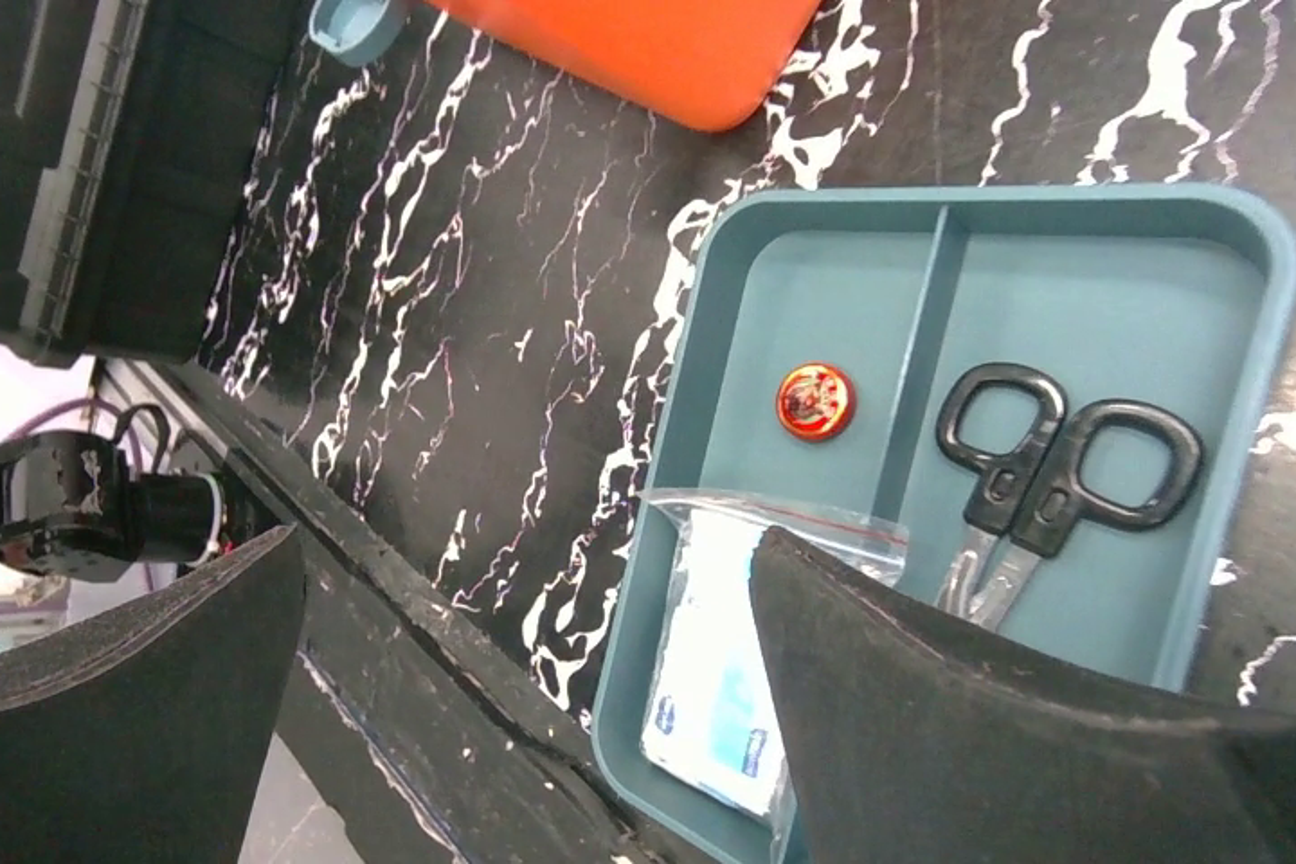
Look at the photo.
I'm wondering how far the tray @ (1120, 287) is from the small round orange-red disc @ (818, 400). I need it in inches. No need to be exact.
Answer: 3
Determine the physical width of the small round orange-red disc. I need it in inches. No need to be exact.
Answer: 1
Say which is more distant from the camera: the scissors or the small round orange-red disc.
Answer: small round orange-red disc
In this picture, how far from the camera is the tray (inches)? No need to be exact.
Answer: 8
